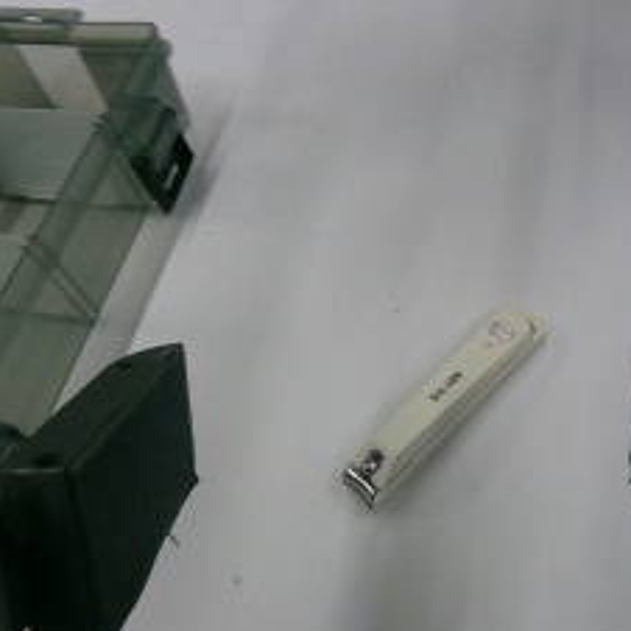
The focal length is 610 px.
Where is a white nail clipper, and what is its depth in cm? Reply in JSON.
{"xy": [462, 383], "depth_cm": 16.0}
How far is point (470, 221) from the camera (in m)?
0.203
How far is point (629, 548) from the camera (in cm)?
14.8
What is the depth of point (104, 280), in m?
0.198
